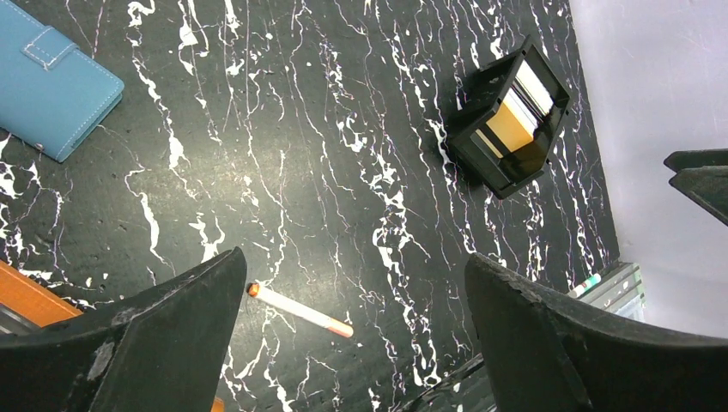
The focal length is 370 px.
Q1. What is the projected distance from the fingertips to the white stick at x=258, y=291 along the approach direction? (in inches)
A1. 3.4 in.

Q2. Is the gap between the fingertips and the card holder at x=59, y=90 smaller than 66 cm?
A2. Yes.

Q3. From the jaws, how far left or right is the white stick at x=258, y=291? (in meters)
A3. 0.092 m left.

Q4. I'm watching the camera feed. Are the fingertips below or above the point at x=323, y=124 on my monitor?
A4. Below.

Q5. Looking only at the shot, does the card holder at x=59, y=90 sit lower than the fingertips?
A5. No.

